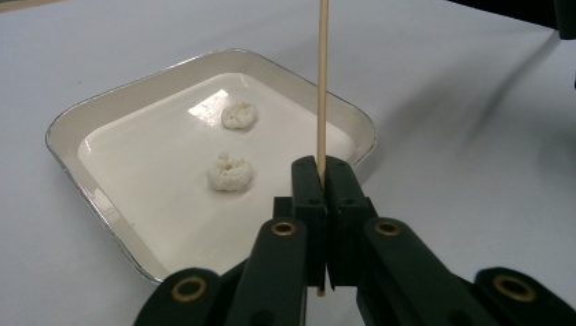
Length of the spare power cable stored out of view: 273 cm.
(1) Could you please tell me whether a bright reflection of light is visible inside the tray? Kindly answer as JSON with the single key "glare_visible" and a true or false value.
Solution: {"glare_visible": true}
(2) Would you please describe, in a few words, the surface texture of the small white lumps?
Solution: Rough and lumpy
(3) Please estimate how far the white tray near column 84, row 116 lies from the point at column 473, row 256. I need it in centimetres. Number only.
Solution: 23.3
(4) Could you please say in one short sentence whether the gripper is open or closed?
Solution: The gripper is closed, with its jaws pinched together.
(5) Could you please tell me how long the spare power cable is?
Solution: The spare power cable is 273 cm long.
(6) I want the one farther from the camera, the point at column 106, row 95 or the point at column 105, row 55.
Solution: point at column 105, row 55
(7) Of the point at column 528, row 227 and the point at column 4, row 110, which one is farther from the camera?
Solution: point at column 4, row 110
